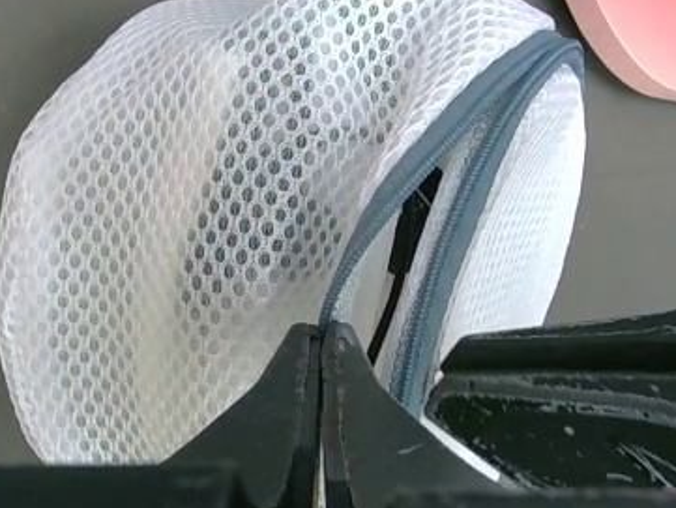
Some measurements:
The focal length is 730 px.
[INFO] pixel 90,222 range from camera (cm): 16.7
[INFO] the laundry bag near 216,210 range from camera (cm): 15.8
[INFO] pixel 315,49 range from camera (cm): 16.0
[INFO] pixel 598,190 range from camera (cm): 37.8
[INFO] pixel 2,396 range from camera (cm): 19.9
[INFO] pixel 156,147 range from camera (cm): 16.2
